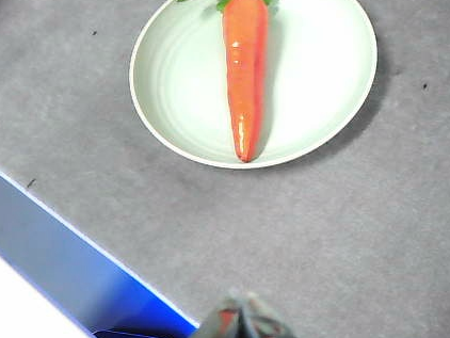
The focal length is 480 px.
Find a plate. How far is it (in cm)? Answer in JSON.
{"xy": [322, 51], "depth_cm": 40.3}
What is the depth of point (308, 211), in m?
0.357
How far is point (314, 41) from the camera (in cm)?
40.8
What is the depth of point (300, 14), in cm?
41.8
